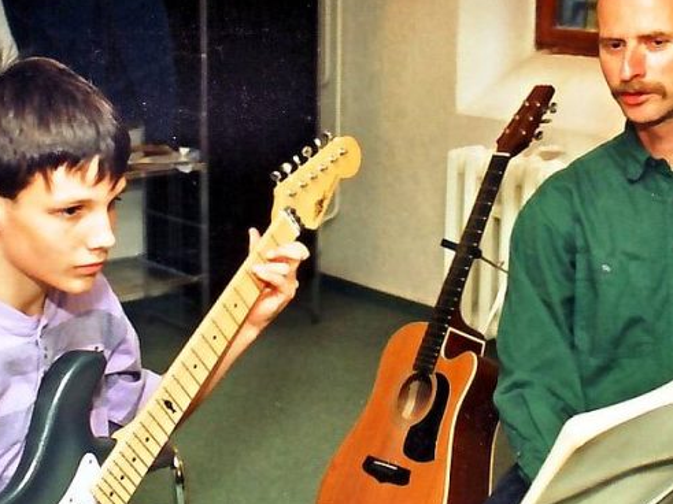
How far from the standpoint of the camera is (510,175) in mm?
3448

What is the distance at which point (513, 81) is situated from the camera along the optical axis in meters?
3.82

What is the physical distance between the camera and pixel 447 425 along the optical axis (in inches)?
95.6

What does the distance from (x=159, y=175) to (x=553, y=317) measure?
1.96 meters

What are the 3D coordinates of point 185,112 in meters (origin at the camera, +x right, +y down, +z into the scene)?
(-0.41, -0.38, 3.54)

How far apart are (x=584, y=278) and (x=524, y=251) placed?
0.10 metres

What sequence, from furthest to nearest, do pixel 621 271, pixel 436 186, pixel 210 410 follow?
pixel 436 186, pixel 210 410, pixel 621 271

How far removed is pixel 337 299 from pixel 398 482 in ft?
5.80

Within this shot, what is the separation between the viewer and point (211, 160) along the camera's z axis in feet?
12.1

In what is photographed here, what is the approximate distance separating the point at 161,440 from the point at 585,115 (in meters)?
2.26

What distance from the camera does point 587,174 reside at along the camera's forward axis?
6.64ft

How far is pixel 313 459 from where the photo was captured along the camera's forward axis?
3.11 m

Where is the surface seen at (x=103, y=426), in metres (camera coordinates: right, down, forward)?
(-0.31, 0.23, 1.72)

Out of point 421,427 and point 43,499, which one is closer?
point 43,499

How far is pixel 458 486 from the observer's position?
241 cm

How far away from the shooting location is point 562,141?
3585mm

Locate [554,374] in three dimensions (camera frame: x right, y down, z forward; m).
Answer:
(0.33, 0.18, 1.96)

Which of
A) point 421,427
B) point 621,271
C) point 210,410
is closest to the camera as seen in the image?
point 621,271

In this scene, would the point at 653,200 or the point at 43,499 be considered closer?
the point at 43,499

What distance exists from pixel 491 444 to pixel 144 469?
1.06 meters

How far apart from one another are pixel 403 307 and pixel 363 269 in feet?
0.68

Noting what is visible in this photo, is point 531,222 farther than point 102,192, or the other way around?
point 531,222

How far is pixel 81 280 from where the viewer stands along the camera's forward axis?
1.48 metres
